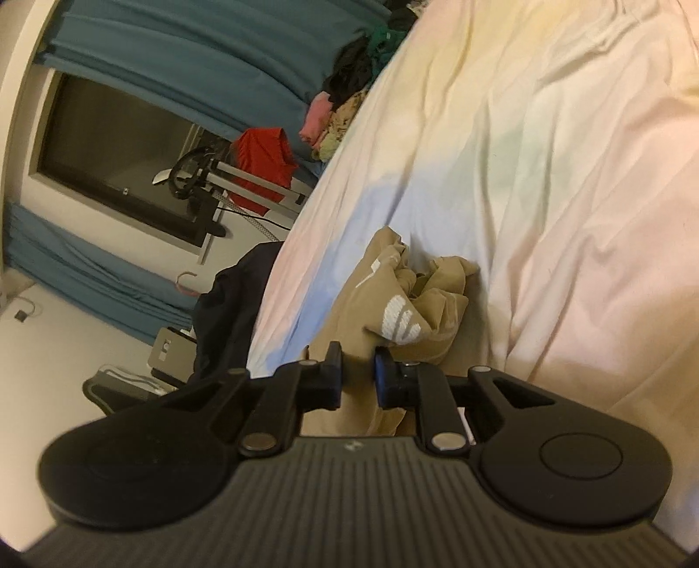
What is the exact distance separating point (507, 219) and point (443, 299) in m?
0.108

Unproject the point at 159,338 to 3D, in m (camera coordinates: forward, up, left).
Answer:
(1.479, -0.339, 1.050)

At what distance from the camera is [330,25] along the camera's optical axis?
4.142ft

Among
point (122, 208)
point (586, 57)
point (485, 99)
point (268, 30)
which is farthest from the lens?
point (122, 208)

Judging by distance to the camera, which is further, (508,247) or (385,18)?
(385,18)

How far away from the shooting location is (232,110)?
4.417 feet

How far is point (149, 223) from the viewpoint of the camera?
1.832 metres

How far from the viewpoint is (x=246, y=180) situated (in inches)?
48.99

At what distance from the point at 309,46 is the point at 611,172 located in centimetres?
160.4

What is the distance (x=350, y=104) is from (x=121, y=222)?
5.427 ft

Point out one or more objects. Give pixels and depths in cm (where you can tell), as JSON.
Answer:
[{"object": "sheet", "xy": [568, 175], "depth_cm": 17.7}, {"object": "tan T-shirt", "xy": [406, 306]}, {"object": "red garment", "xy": [262, 166], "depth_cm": 122.9}, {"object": "dark garment", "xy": [227, 315], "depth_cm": 62.9}]

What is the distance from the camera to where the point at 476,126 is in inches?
10.87

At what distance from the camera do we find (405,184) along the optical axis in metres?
0.360

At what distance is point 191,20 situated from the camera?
1.075m

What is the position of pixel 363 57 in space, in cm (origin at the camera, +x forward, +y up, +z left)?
(110.8, 88.2, -2.9)

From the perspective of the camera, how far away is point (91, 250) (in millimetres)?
1742

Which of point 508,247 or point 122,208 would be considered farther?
point 122,208

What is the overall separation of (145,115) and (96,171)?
0.546 meters
